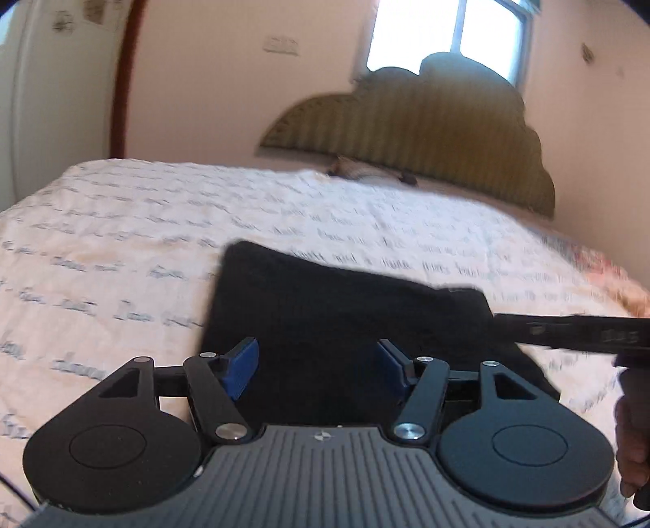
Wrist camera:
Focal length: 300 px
Quick one: point (559, 248) or point (207, 329), which is farther out from the camera? Tell me briefly.
It would be point (559, 248).
Is there an olive ribbed scalloped headboard in this image? (yes/no)
Yes.
For this image, determine the depth of point (151, 51). I need it in centimetres. Tell me briefly.
98.8 cm from the camera.
